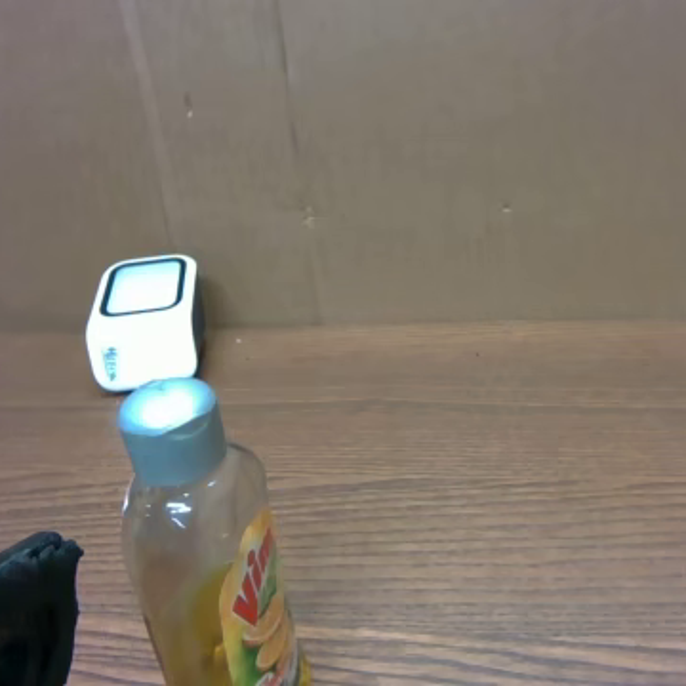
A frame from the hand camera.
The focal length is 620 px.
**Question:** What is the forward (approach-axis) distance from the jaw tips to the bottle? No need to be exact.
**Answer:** 3 in.

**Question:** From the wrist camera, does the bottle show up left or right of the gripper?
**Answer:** left

